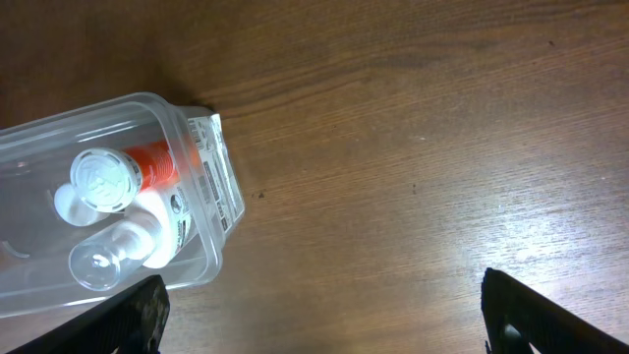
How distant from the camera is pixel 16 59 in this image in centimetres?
30.2

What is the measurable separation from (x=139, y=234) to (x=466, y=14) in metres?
0.29

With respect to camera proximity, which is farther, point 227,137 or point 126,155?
point 227,137

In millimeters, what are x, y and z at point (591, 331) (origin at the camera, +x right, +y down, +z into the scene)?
(54, 30, 62)

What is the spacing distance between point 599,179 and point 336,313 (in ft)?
0.87

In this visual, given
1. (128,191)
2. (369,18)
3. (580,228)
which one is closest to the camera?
(128,191)

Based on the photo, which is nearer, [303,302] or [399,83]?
[399,83]

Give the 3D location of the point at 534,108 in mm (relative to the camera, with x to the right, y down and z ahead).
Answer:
(183, -55, 259)

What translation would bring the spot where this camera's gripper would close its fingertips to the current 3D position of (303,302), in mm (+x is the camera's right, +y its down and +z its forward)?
(-9, 96, 235)

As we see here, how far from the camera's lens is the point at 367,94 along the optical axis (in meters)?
0.27

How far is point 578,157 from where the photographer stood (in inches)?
10.41

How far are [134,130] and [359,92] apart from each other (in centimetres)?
21.3

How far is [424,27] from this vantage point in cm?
25.4

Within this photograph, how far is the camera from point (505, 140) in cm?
26.8

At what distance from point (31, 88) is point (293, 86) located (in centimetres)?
25.7

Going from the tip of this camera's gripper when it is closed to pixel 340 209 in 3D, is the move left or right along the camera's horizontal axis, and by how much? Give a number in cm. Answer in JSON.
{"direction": "right", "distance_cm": 2.7}

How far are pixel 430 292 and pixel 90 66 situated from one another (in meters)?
0.39

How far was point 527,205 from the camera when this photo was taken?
279 mm

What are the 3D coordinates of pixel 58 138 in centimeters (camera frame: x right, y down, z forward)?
(-24.2, -3.6, 30.2)

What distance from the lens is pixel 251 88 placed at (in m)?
0.28

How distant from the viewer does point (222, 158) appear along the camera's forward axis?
275mm

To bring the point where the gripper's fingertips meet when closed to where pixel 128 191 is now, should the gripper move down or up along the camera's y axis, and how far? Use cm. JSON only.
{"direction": "up", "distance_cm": 2.7}

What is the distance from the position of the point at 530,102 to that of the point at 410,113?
0.315 feet

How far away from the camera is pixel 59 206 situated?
0.20 metres

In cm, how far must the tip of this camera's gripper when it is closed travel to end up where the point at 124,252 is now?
14.2

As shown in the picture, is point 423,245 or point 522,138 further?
point 423,245

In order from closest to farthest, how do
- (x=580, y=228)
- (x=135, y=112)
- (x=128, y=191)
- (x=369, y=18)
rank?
(x=128, y=191), (x=135, y=112), (x=369, y=18), (x=580, y=228)
